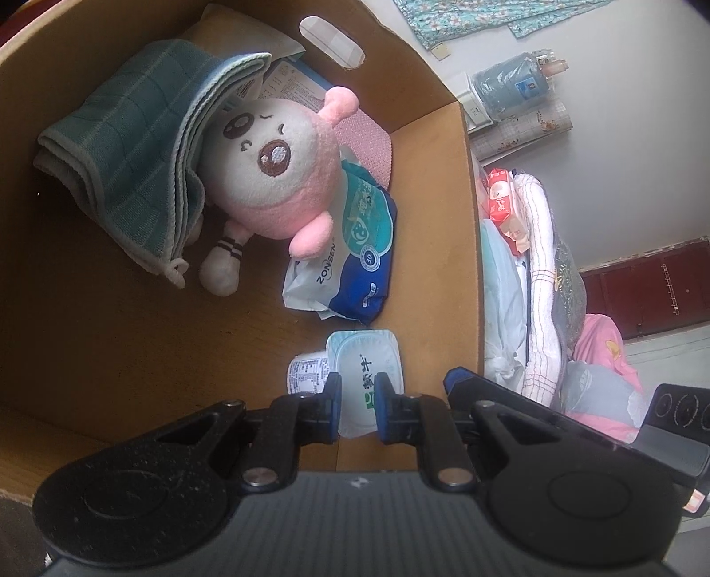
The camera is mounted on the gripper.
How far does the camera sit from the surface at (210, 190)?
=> 16.5 centimetres
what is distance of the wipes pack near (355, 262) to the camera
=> 24.2 centimetres
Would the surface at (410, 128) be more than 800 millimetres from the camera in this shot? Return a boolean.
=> False
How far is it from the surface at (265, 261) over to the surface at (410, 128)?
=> 23.8 centimetres
